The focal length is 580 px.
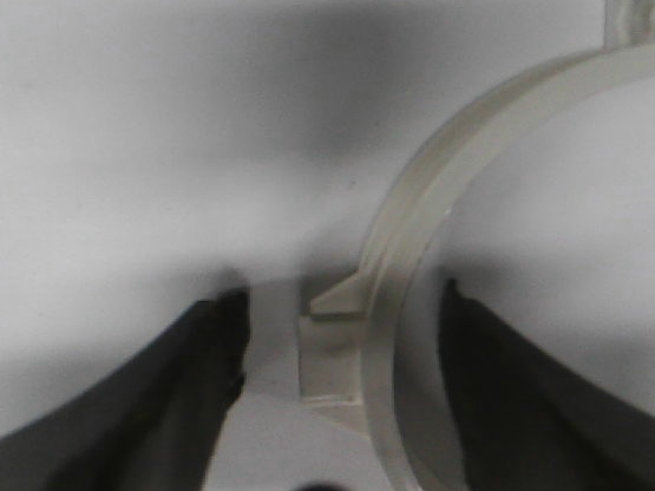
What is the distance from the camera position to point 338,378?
118 millimetres

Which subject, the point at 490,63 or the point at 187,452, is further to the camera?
the point at 490,63

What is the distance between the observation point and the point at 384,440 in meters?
0.12

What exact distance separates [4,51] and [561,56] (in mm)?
111

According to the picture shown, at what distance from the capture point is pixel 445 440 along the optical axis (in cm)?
13.5

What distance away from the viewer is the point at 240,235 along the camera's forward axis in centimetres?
12.2

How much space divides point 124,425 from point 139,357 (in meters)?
0.02

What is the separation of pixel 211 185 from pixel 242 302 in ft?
0.08

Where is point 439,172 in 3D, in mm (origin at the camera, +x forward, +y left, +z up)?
(104, -20, 13)

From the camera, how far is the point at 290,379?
131 millimetres

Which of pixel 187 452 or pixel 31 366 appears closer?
pixel 187 452

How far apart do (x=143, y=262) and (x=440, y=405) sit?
0.07 metres

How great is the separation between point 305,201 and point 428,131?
0.03 m

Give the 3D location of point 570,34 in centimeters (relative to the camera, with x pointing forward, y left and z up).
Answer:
(11.8, -5.0, 4.4)

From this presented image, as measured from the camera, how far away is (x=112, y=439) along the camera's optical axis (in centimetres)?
7.3

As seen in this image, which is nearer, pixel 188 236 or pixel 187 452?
pixel 187 452

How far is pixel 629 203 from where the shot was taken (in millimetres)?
129

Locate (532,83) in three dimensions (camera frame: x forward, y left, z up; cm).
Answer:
(10.4, -3.8, 3.0)

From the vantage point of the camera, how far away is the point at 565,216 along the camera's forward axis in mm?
129

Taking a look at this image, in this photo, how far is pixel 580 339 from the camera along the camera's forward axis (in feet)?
0.45

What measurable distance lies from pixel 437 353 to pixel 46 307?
0.276 feet
